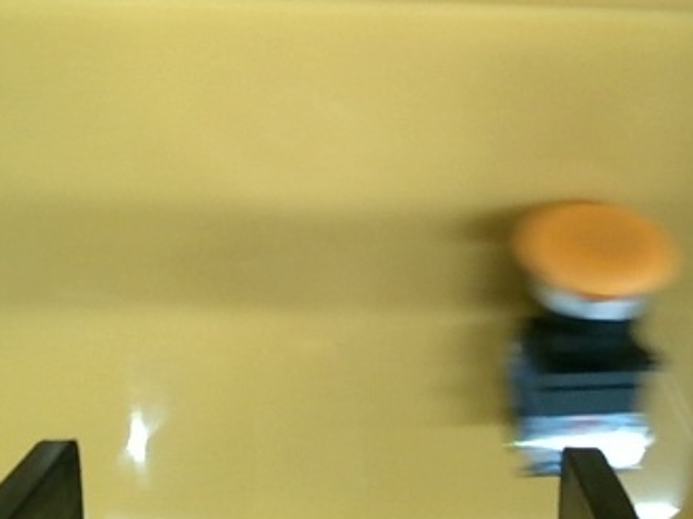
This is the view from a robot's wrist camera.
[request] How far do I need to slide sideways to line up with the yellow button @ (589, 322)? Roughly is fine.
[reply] right by 68 mm
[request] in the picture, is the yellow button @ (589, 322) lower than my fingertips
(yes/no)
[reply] no
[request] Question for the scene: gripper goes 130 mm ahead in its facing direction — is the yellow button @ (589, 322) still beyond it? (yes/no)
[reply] no
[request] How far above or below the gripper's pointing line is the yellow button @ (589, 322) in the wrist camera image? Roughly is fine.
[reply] up by 10 mm
